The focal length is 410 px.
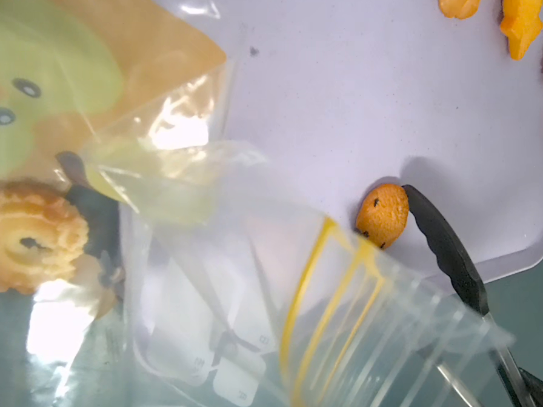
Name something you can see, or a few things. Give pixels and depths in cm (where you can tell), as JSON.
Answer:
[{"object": "bag", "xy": [372, 345]}, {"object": "tray", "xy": [342, 56], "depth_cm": 20.6}]

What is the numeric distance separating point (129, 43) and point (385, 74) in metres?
0.134

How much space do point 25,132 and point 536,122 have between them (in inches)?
13.00

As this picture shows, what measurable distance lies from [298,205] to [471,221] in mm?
168

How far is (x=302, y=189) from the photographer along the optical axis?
0.723ft

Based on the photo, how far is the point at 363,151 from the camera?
23.2cm

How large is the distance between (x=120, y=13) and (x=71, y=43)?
0.019m

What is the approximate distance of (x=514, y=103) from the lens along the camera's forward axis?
0.280 metres

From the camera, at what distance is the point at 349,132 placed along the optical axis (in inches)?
8.78

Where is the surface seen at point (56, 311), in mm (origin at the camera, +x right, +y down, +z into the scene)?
(-85, 41, 175)

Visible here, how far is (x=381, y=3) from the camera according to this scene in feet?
0.674

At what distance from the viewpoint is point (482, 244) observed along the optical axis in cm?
32.0

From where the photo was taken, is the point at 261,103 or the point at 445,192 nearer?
the point at 261,103

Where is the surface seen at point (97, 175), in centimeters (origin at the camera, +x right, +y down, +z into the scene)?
(-6.2, -0.9, 15.8)

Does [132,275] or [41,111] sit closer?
[41,111]

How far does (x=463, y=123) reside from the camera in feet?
0.863

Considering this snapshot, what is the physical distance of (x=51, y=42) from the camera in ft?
0.454

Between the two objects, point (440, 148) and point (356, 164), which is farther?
point (440, 148)
